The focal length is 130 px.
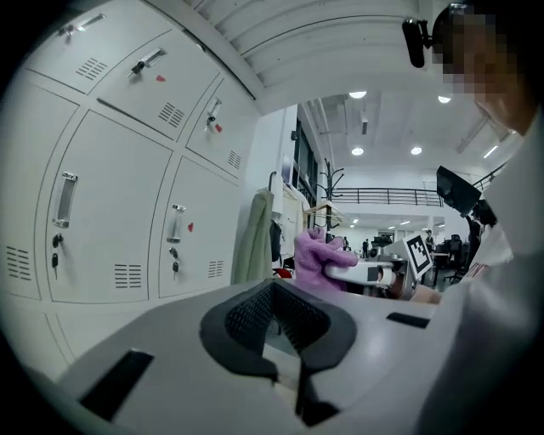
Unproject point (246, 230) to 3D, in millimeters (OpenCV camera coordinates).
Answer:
(-213, 100, 1027)

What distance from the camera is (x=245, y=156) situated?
1.887 feet

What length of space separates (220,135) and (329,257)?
0.55 m

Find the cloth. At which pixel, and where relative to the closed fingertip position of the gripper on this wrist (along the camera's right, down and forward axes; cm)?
(319, 259), offset (5.2, 0.0, 4.8)

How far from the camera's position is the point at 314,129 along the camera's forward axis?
4326 millimetres

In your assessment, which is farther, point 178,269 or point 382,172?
point 382,172

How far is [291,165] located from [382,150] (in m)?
5.24

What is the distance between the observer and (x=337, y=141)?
477.7cm

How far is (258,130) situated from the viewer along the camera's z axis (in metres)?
1.41

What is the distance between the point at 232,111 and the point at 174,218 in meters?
0.52

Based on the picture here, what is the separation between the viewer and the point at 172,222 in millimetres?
307

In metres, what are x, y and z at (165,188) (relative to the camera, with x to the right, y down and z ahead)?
(-0.293, -0.083, 0.284)

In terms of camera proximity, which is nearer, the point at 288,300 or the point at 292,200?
the point at 288,300

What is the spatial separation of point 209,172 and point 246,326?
464mm

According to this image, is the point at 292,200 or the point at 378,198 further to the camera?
the point at 378,198

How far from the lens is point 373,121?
321.1cm

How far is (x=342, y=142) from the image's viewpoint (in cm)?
475.5

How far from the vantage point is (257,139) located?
1.41m
